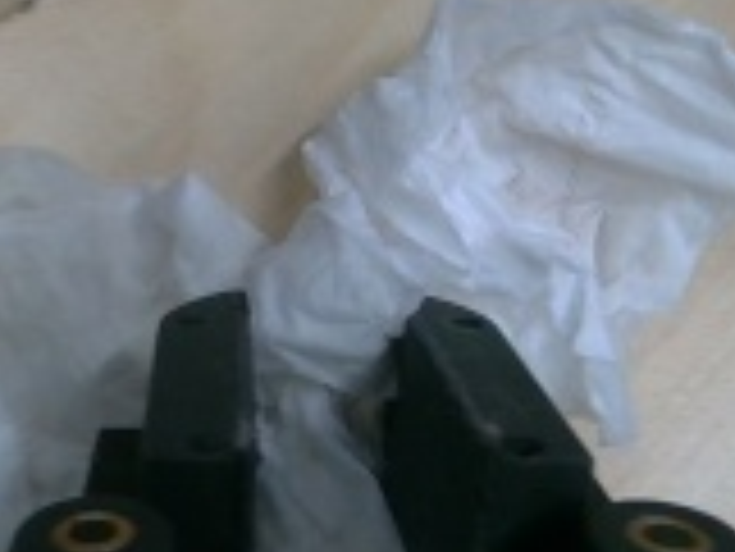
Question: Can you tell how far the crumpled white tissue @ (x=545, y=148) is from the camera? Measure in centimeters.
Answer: 10.9

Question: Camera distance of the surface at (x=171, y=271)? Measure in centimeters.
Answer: 9.8

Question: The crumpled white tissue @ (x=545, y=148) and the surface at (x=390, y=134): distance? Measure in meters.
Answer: 0.018

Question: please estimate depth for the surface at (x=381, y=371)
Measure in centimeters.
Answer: 9.5

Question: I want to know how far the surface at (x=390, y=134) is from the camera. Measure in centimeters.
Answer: 10.3

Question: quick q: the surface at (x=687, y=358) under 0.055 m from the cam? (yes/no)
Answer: No.

